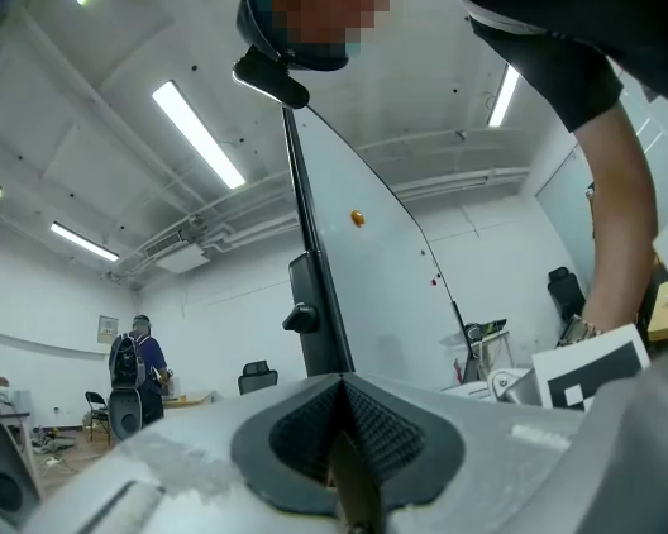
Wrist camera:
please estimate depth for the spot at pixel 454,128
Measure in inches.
90.2 inches
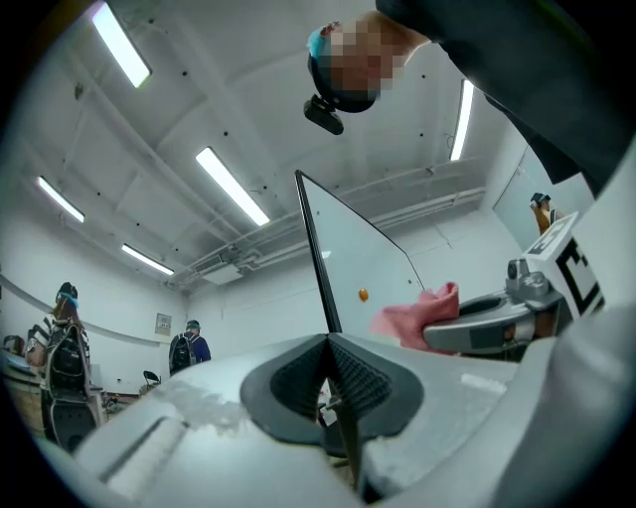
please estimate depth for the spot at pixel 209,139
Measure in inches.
55.6 inches
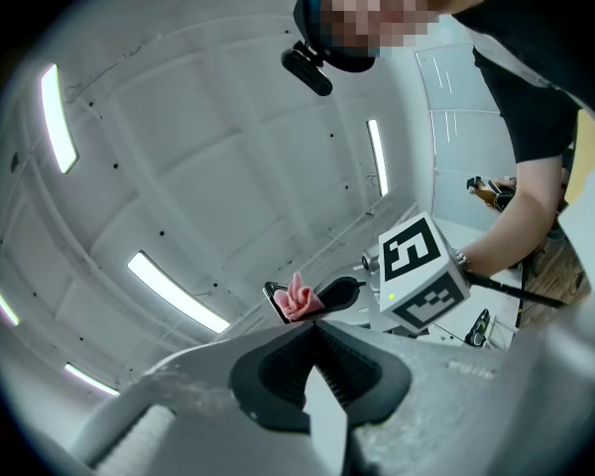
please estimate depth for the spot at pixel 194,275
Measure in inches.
73.0 inches
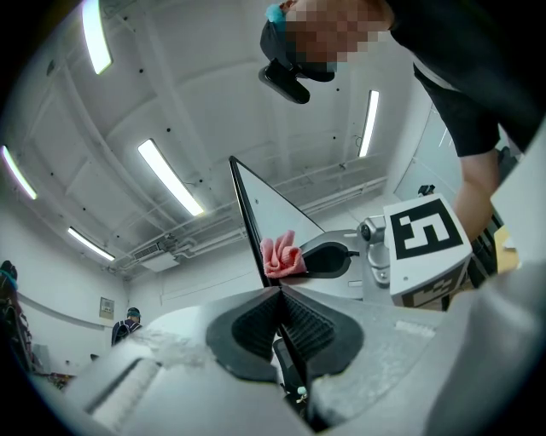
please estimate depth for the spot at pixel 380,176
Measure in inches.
105.5 inches
